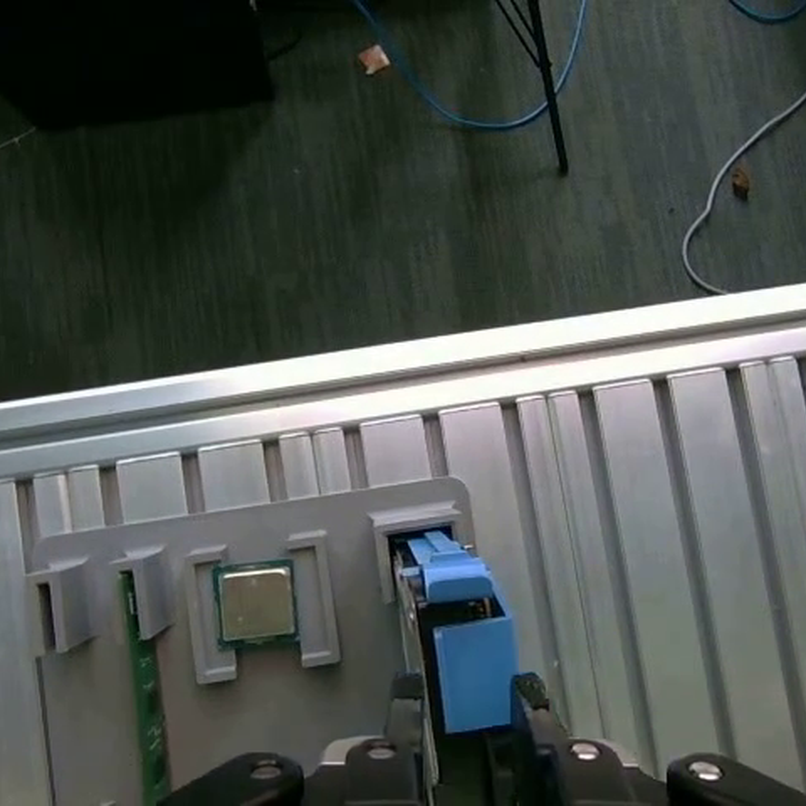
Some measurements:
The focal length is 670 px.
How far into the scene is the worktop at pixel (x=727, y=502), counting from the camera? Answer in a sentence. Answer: The estimated depth of the worktop at pixel (x=727, y=502) from the camera is 13.2in.
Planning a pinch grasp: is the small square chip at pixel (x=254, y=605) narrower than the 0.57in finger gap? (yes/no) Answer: No
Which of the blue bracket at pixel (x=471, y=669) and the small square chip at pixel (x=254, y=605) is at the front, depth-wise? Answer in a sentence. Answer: From the camera's viewpoint, the closer of the blue bracket at pixel (x=471, y=669) and the small square chip at pixel (x=254, y=605) is the blue bracket.
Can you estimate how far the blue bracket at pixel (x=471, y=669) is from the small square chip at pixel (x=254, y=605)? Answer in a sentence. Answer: The small square chip at pixel (x=254, y=605) and the blue bracket at pixel (x=471, y=669) sit about 6.3in from each other.
